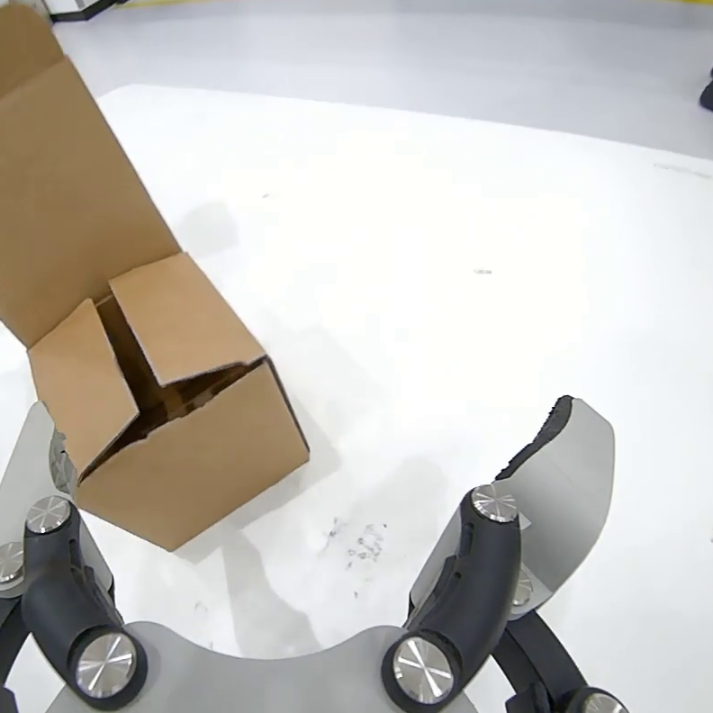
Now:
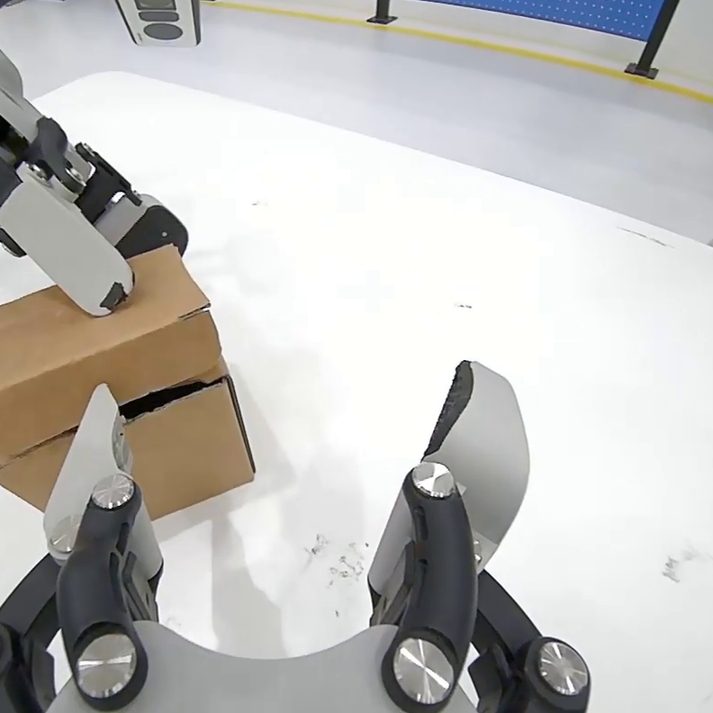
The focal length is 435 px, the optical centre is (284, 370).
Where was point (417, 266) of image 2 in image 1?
[432, 236]
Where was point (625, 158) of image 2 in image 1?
[684, 87]
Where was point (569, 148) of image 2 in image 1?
[620, 85]
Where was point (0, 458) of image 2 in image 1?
moved
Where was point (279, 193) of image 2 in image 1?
[289, 180]
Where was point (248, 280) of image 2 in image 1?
[261, 272]
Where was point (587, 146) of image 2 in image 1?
[640, 79]
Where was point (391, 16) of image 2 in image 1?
out of view
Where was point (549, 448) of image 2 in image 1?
hidden
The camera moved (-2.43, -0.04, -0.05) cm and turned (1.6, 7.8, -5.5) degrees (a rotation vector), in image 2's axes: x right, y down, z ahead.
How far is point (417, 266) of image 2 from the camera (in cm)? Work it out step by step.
Same point in image 1: (432, 236)
Lens distortion: small
Corrected for the turn = (432, 236) rotated by (-1.6, -7.8, 5.5) degrees = (379, 265)
Disparity in x = 379 - 417 = -38 px
Pixels from centre = 379 - 284 = 95 px
Depth = (focal length * move right - pixels from centre * move ahead) / disparity = (435 * (-2.43) - 95 * (-0.05)) / (-38) = (-1057.05 - (-4.75)) / (-38) = -1052.3 / (-38) = 27.7 cm
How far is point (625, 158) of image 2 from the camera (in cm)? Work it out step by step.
Same point in image 1: (684, 87)
Lens distortion: too large to triangulate
Depth: about 143.8 cm
